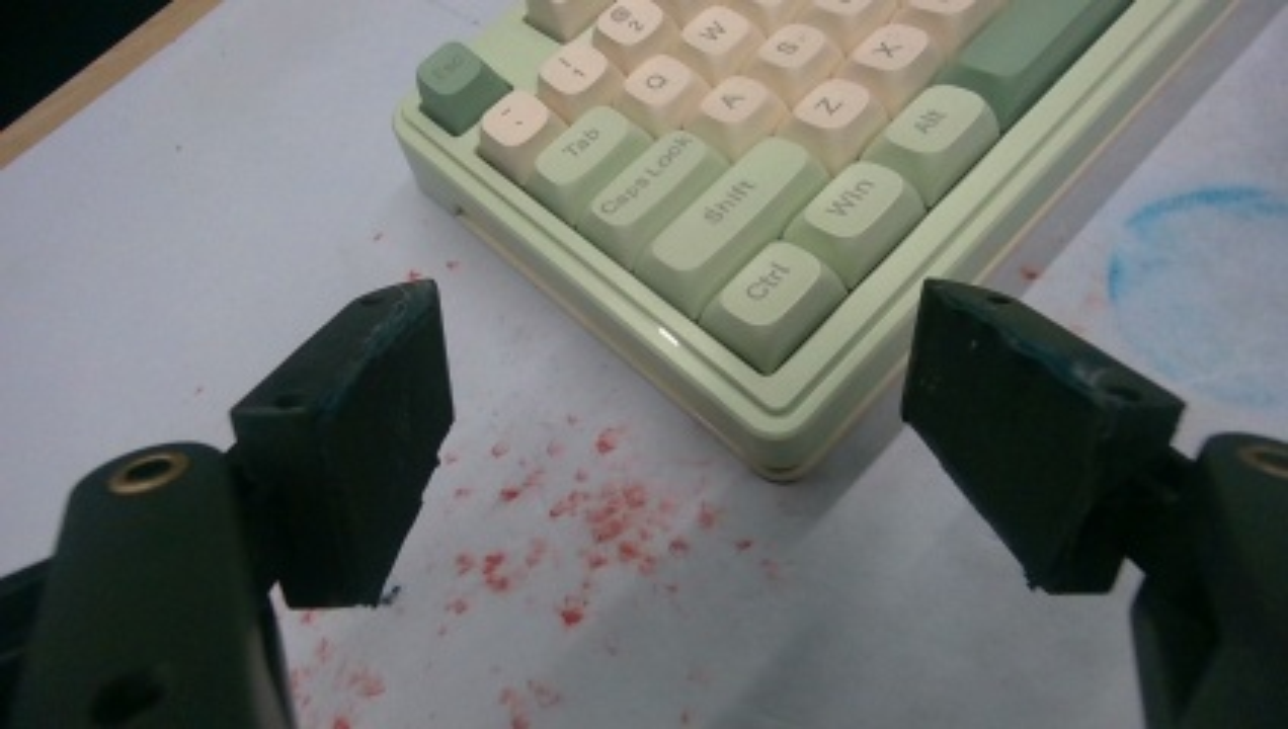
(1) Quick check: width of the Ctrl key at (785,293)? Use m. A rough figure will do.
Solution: My estimate is 0.02 m.
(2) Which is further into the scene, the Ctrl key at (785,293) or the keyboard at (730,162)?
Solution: The more distant is the keyboard.
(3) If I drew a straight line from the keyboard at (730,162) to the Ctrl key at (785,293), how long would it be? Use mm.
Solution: roughly 40 mm
